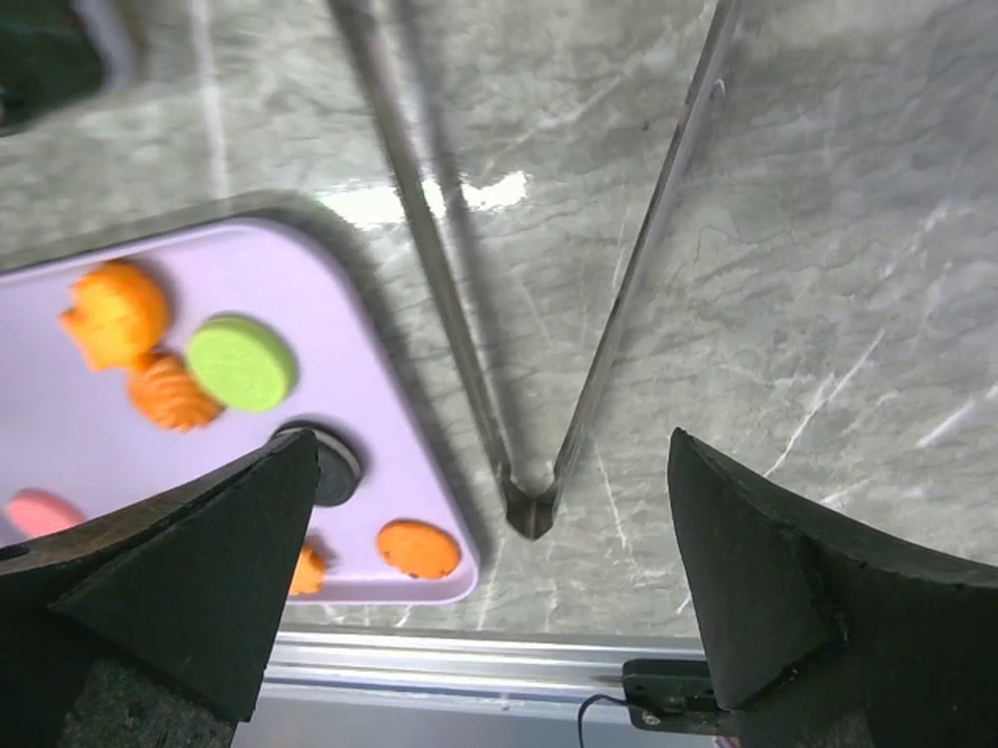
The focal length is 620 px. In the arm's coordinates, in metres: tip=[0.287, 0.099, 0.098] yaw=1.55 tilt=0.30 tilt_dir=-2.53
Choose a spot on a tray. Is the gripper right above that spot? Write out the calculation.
Tray: pixel (74, 440)
Spot straight below the gripper: (542, 282)
Offset right in the picture ≈ -0.242 m
Offset up in the picture ≈ -0.110 m
Picture right, in the arm's axes = (cos(yaw), sin(yaw)) = (cos(1.55), sin(1.55)) = (0.021, 1.000)
Picture up, in the arm's axes = (-sin(yaw), cos(yaw)) = (-1.000, 0.021)
Move = offset right · picture right + offset up · picture up = -0.242 · (0.021, 1.000) + (-0.110) · (-1.000, 0.021) = (0.105, -0.244) m
Goal = tip + move = (0.287, 0.099) + (0.105, -0.244) = (0.392, -0.145) m
Distance to move = √(0.105² + (-0.244)²) = 0.266 m
Lined up (within 0.02 m)? 0.266 ≥ 0.02, so no
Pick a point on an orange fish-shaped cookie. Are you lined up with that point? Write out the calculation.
Orange fish-shaped cookie: pixel (116, 323)
Spot straight below the gripper: (542, 282)
Offset right in the picture ≈ -0.164 m
Offset up in the picture ≈ -0.020 m
Picture right, in the arm's axes = (cos(yaw), sin(yaw)) = (cos(1.55), sin(1.55)) = (0.021, 1.000)
Picture up, in the arm's axes = (-sin(yaw), cos(yaw)) = (-1.000, 0.021)
Move = offset right · picture right + offset up · picture up = -0.164 · (0.021, 1.000) + (-0.020) · (-1.000, 0.021) = (0.017, -0.164) m
Goal = tip + move = (0.287, 0.099) + (0.017, -0.164) = (0.304, -0.065) m
Distance to move = √(0.017² + (-0.164)²) = 0.165 m
Lined up (within 0.02 m)? 0.165 ≥ 0.02, so no
